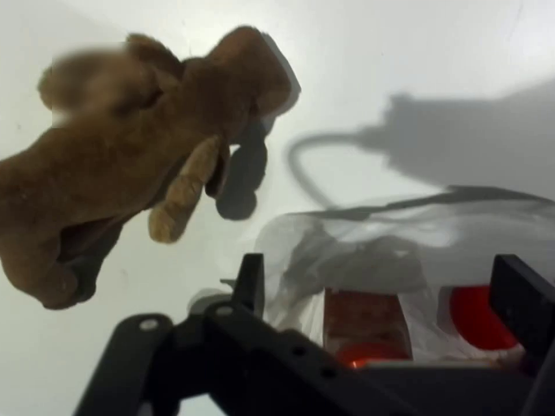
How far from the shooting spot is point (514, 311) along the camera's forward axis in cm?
13.9

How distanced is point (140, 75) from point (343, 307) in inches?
6.03

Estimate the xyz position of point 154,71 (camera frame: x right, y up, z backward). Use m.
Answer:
(-0.058, 0.064, -0.204)

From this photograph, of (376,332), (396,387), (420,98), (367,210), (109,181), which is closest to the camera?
(396,387)

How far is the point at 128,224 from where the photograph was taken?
0.976 feet

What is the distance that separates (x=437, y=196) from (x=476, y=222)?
0.066m

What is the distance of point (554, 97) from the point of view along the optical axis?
0.240 metres

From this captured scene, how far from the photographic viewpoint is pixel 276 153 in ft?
0.891

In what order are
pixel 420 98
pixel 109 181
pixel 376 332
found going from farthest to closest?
pixel 420 98 → pixel 109 181 → pixel 376 332

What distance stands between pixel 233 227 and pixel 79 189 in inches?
3.86

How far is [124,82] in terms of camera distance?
196mm

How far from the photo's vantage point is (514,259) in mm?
145

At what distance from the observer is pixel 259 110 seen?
0.238m

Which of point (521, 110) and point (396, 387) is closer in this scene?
point (396, 387)

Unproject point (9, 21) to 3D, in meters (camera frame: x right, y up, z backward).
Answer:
(-0.168, 0.117, -0.277)

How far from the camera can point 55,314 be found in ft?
1.061

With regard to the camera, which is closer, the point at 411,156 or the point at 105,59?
the point at 105,59

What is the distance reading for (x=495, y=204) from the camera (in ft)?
0.648

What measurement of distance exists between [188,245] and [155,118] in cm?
10.4

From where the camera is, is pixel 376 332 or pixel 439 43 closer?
pixel 376 332

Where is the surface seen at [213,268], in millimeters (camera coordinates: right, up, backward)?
(-45, -42, -297)

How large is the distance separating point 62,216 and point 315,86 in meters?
0.160

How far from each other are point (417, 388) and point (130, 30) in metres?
0.260
